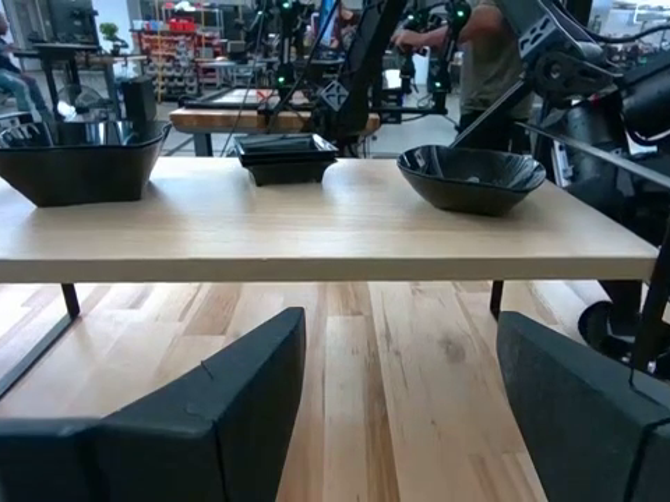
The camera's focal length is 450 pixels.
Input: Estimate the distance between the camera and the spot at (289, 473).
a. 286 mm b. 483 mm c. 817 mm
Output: a
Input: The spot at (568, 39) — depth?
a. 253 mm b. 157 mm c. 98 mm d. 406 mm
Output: d
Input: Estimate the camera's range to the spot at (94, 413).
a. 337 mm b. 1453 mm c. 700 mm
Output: a
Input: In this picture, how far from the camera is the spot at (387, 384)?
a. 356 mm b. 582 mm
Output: a
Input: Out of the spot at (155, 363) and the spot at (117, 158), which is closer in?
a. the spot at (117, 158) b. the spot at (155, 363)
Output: a
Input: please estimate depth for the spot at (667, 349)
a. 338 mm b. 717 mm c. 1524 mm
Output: a
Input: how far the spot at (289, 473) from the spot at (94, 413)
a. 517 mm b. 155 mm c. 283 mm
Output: b
